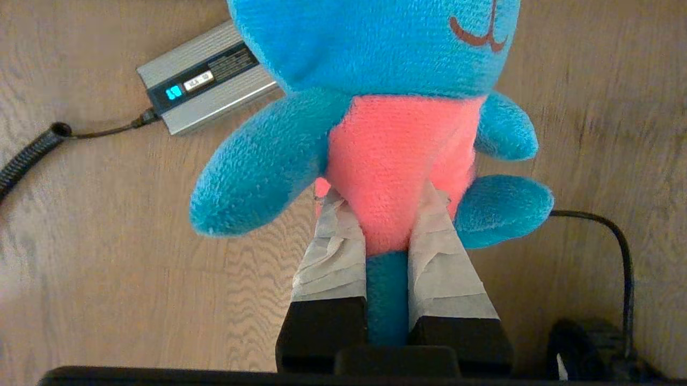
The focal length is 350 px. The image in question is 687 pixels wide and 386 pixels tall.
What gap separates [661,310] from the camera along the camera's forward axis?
556 millimetres

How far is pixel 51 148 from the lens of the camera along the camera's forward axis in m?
0.516

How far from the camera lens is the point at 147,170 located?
0.539 m

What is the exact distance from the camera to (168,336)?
59.0 centimetres

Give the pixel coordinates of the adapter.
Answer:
(207, 80)

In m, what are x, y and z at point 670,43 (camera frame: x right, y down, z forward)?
(0.463, -0.217, 0.491)

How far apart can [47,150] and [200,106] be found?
0.256 metres

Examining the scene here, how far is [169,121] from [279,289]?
0.984ft

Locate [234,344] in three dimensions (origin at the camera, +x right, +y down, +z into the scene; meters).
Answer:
(-0.184, 0.250, 0.588)

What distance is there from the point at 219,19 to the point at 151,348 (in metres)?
0.547

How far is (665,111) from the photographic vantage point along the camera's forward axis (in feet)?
1.661

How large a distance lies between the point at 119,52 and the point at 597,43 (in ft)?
2.268

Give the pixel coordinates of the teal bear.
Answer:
(376, 80)

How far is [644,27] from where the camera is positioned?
0.488 meters

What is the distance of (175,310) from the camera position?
580 mm

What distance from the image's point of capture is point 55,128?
1.635 ft
